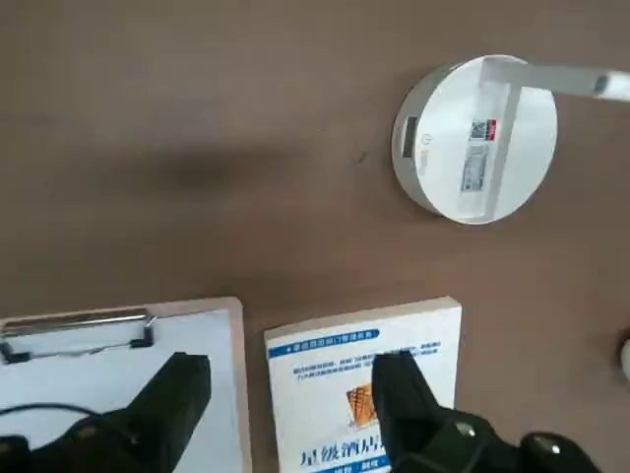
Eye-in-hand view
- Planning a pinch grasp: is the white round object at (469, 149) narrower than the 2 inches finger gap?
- No
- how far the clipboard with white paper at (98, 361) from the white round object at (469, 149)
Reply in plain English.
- Straight-line distance, the clipboard with white paper at (98, 361) to the white round object at (469, 149): 12.2 inches.
